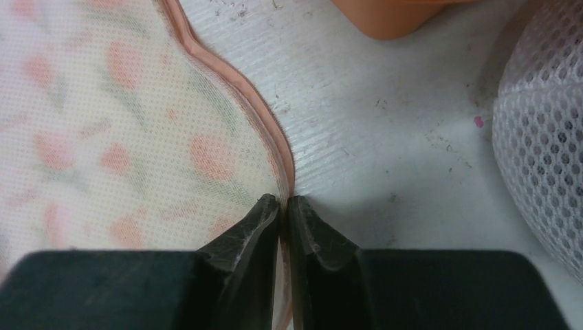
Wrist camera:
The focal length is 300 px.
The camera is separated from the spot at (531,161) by 0.103 metres.
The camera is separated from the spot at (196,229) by 0.160 metres.
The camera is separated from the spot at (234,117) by 0.161 metres.
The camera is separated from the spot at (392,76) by 0.147 metres.
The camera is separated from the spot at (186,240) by 0.160 metres.
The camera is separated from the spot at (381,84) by 0.147 metres.
